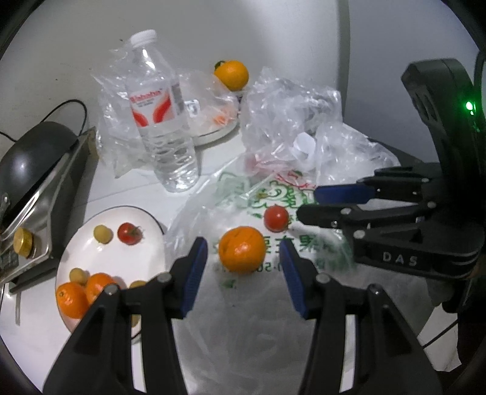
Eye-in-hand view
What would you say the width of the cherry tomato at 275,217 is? 27 mm.
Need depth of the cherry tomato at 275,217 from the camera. 191 mm.
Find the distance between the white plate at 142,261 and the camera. 178 mm.
